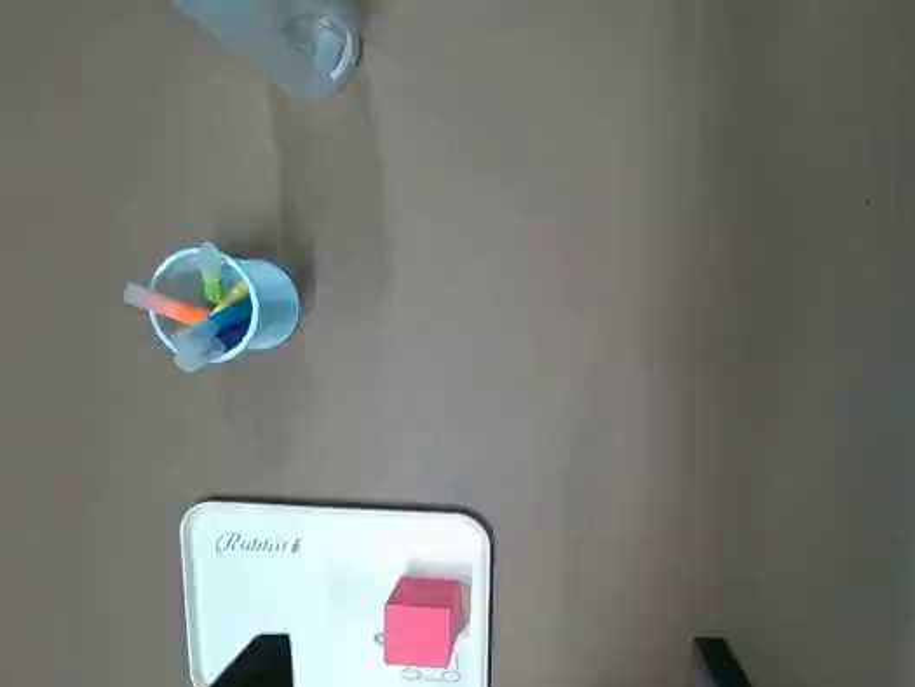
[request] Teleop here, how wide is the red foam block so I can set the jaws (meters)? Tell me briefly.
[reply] Approximately 0.079 metres.
